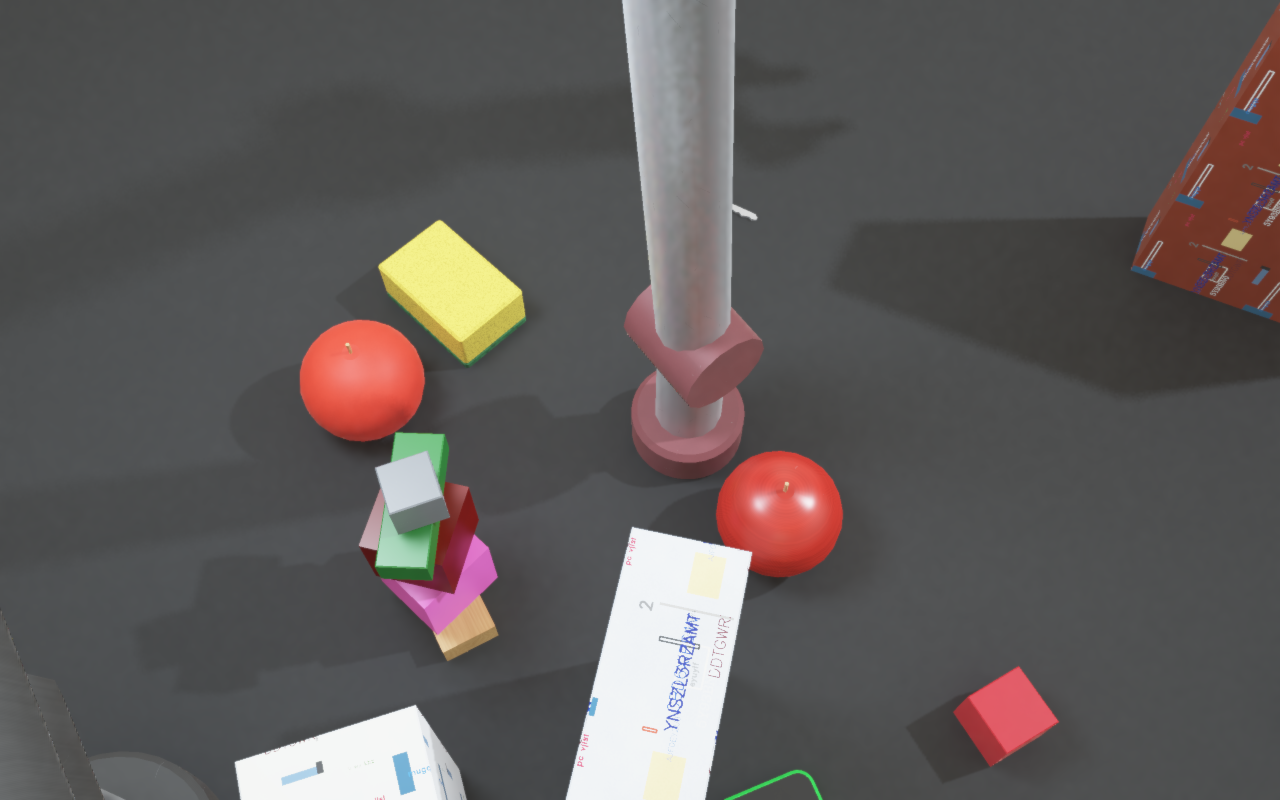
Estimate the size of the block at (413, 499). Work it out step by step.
True size ≈ 3.8 cm
Edge pixels: (400, 459), (422, 525)
Apparent size = √((422 - 400)² + (525 - 459)²) = 70 px
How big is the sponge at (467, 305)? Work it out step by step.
True size ≈ 9.9 cm
Edge pixels: (404, 247), (503, 338)
Apparent size = √((503 - 404)² + (338 - 247)²) = 134 px
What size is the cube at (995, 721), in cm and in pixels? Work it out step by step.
True size ≈ 4.9 cm
Edge pixels: (971, 738), (1037, 693)
Apparent size = √((1037 - 971)² + (738 - 693)²) = 80 px
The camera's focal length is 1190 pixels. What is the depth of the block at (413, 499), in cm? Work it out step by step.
Distance from the camera = focal length × true size / apparent size = 1190 × 3.8 / 70 = 64.6 cm
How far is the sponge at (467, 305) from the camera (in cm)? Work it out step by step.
Distance from the camera = focal length × true size / apparent size = 1190 × 9.9 / 134 = 87.9 cm
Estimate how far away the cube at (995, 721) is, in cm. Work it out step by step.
Distance from the camera = focal length × true size / apparent size = 1190 × 4.9 / 80 = 72.9 cm
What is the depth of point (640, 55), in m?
0.48
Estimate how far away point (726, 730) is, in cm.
74.7
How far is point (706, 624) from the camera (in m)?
0.56
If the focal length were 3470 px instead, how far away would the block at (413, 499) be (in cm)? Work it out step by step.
Distance from the camera = focal length × true size / apparent size = 3470 × 3.8 / 70 = 188.4 cm
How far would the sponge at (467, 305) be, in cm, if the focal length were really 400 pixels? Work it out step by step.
Distance from the camera = focal length × true size / apparent size = 400 × 9.9 / 134 = 29.6 cm
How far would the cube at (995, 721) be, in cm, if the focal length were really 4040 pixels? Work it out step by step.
Distance from the camera = focal length × true size / apparent size = 4040 × 4.9 / 80 = 247.4 cm
